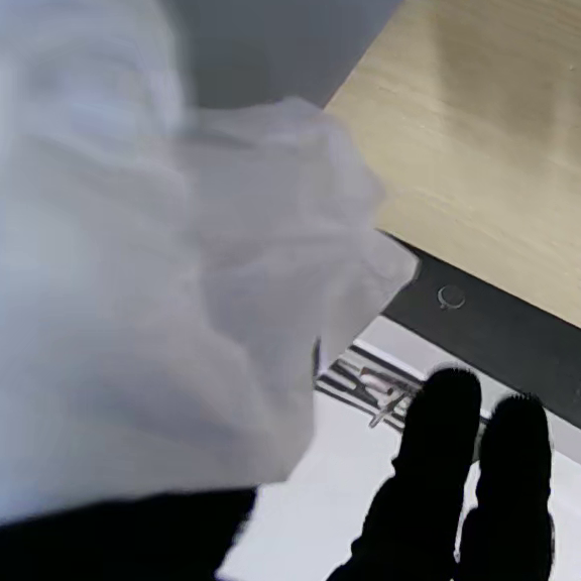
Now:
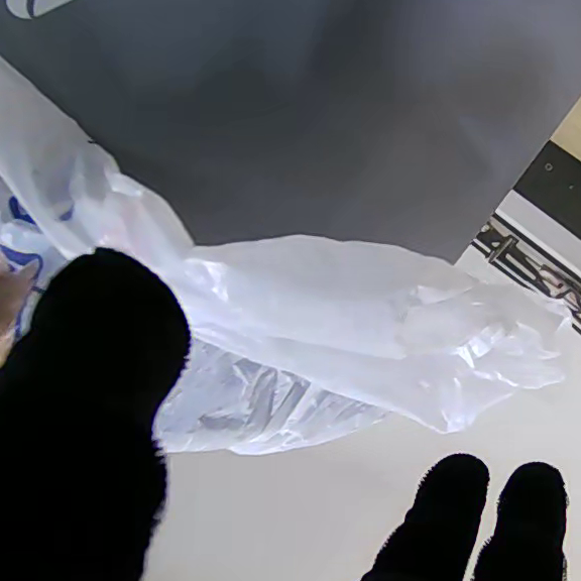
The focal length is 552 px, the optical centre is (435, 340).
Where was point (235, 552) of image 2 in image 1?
out of view
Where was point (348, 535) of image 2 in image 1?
out of view
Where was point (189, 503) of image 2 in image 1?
out of view
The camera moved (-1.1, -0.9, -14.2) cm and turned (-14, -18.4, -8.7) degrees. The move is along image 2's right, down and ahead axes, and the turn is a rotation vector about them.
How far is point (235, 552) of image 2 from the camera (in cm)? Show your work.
In image 1: out of view, so can't triangulate
Estimated depth ≈ 55.0 cm
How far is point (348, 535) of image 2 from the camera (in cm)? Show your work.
In image 1: out of view, so can't triangulate
Estimated depth ≈ 54.8 cm
